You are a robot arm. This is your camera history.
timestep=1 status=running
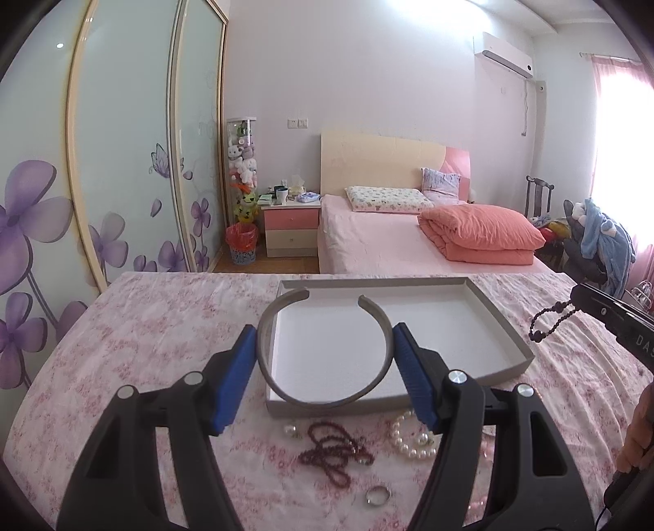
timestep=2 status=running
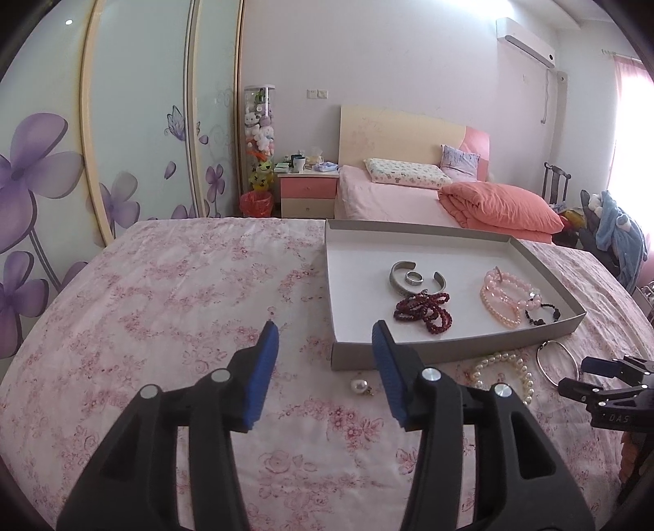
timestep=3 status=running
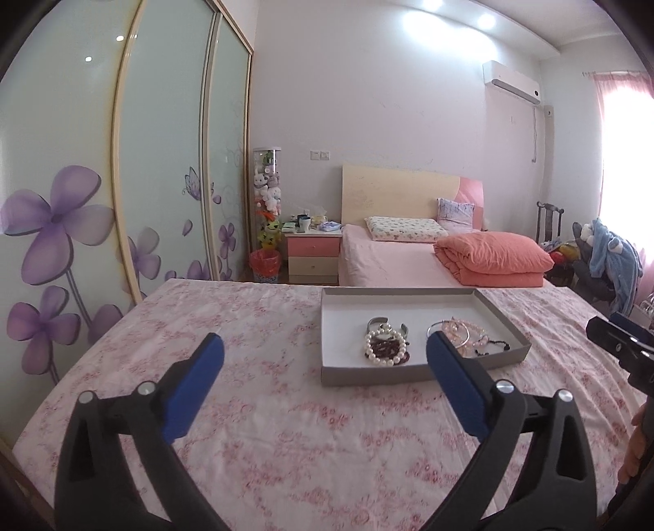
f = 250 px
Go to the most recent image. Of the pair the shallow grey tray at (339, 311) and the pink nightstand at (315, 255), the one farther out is the pink nightstand.
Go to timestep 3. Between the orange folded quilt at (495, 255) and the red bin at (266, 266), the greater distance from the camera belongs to the red bin.
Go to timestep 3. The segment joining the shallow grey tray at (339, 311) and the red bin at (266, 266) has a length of 164 cm.
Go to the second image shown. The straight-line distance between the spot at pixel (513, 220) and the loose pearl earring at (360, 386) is 129 cm.
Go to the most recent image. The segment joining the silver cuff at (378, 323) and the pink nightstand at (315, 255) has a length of 171 cm.
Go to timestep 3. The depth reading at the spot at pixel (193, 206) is 130 cm.
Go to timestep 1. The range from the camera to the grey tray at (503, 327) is 30 cm.
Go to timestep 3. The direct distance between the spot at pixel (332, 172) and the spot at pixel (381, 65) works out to 125 cm.
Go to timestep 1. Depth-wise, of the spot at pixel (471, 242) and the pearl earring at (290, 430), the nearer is the pearl earring at (290, 430).
